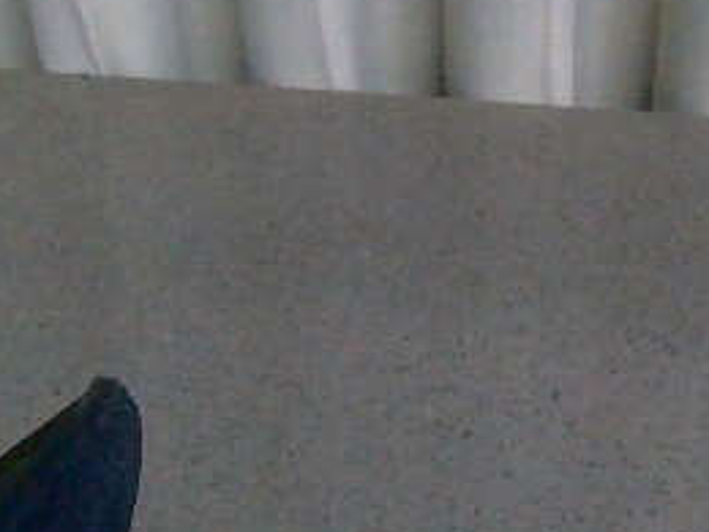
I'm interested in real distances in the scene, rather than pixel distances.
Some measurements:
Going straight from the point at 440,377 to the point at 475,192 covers 161 millimetres.
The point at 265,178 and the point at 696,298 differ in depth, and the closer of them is the point at 696,298.
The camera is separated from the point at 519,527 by 398 millimetres.
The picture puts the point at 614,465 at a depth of 420 millimetres.
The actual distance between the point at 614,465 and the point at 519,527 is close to 50 millimetres.
